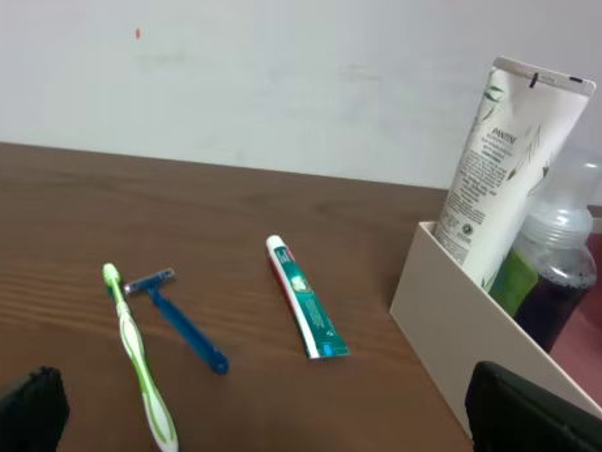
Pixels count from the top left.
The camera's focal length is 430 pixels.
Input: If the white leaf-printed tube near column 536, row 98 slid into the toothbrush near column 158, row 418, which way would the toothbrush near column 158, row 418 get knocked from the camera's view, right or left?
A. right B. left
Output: B
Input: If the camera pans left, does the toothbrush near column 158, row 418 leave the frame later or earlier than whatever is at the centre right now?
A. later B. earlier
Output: A
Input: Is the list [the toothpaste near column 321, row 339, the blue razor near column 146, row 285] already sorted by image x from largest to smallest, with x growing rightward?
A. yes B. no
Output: A
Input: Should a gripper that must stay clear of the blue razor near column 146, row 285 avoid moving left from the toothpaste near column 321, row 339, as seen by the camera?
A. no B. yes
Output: B
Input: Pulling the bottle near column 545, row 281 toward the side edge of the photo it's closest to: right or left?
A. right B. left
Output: A
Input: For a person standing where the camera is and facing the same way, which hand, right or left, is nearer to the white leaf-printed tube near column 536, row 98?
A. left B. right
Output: B
